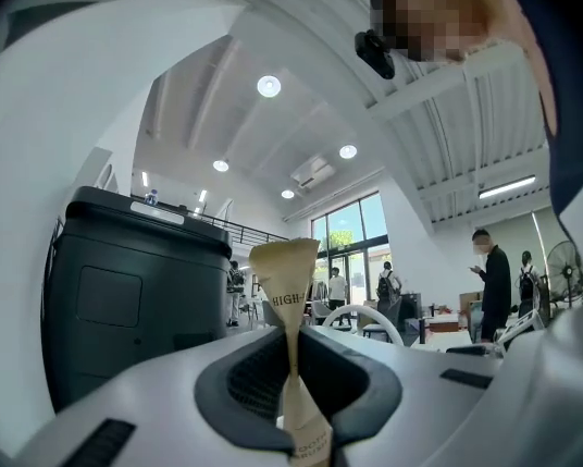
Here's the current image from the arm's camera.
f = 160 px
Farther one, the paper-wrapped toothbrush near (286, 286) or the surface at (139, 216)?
surface at (139, 216)

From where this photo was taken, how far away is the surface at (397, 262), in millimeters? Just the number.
4098

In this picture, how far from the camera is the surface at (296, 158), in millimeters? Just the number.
5480

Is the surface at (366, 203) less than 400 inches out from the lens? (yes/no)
Yes

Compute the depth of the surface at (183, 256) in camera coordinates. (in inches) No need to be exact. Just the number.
15

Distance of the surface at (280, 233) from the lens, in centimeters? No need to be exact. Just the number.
740

